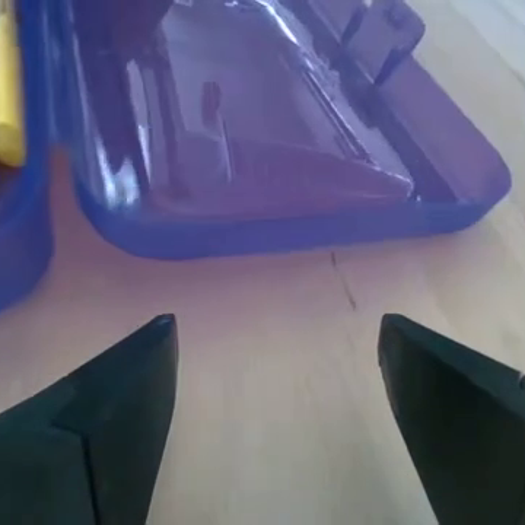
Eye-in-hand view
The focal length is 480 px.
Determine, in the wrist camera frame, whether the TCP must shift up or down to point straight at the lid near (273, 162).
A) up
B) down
A
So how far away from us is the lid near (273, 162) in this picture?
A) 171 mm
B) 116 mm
A
